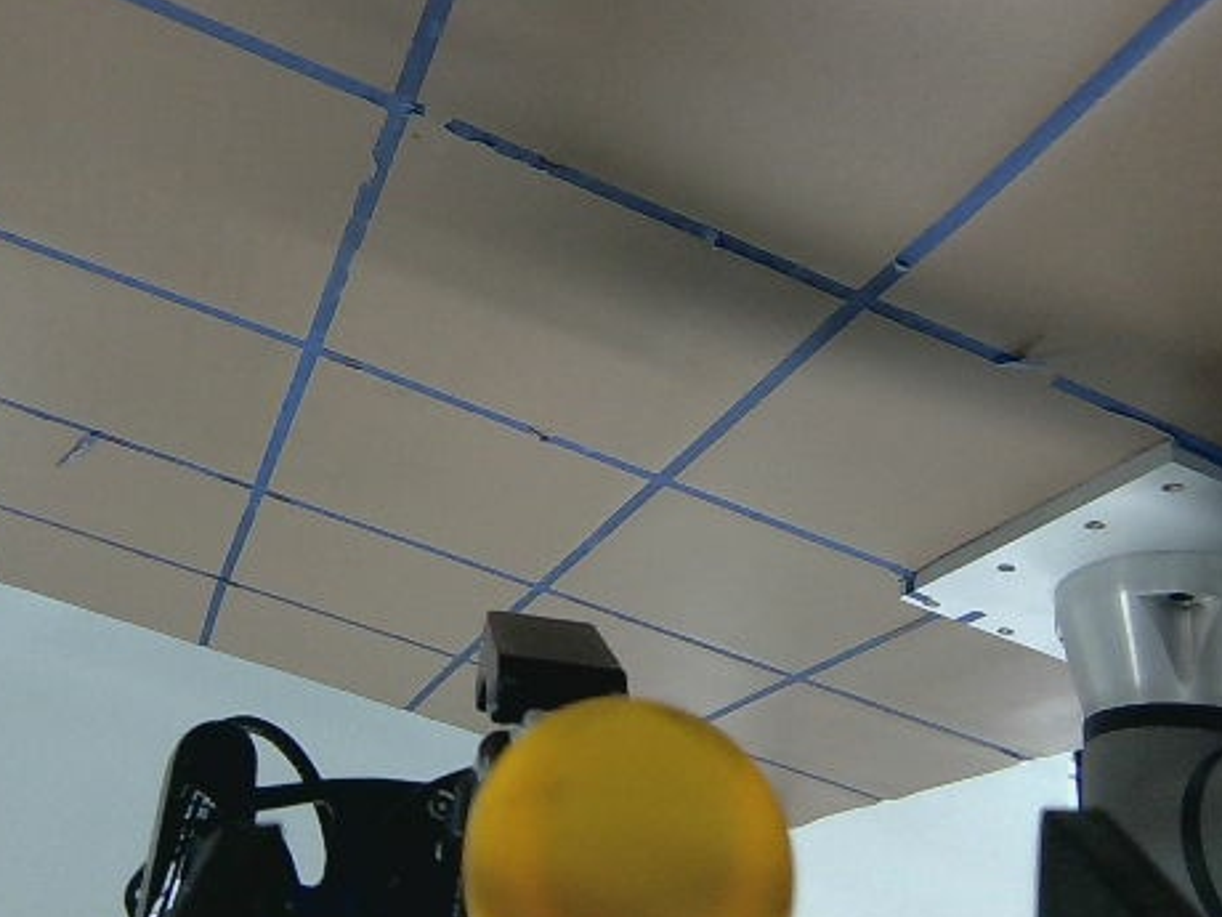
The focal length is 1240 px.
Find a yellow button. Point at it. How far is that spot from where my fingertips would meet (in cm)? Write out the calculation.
Where the fingertips would meet: at (654, 844), depth ≈ 16.0 cm
Yellow button: at (625, 843), depth ≈ 14.2 cm
Ahead = object depth - fingertip depth = 14.2 - 16.0 = -1.8 cm
Right of the fingertips ≈ -0.5 cm
Down from the fingertips ≈ -0.6 cm
Straight-line distance = √(ahead² + right² + down²) = √((-1.8)² + (-0.5)² + (-0.6)²) = 2.0 cm
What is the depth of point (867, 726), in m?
1.125
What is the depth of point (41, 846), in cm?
154.7
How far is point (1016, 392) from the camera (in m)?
0.643
